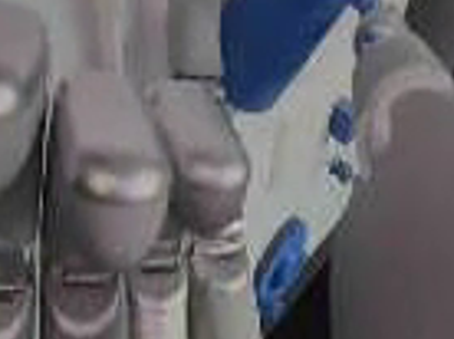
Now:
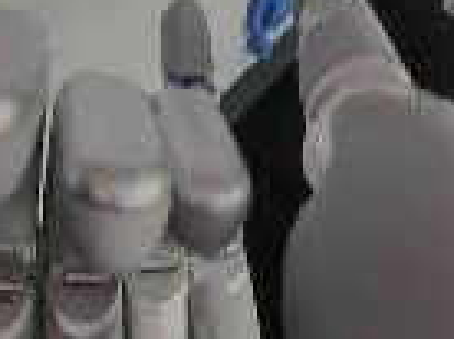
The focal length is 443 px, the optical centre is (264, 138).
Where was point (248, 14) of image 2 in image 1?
[254, 284]
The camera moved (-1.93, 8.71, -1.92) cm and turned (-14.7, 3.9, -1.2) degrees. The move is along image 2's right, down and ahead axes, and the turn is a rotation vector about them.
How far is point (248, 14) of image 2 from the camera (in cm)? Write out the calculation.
Match in image 1: (254, 284)
Lens distortion: too large to triangulate
Estimated depth: about 37.4 cm
